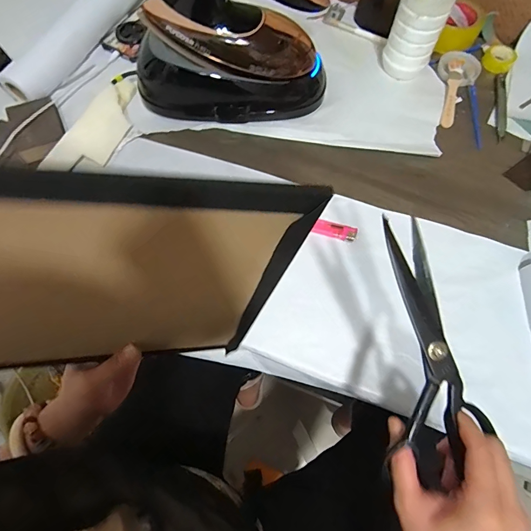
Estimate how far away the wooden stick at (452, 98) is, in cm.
61.6
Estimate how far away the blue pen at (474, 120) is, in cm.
59.5
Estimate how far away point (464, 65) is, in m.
0.628
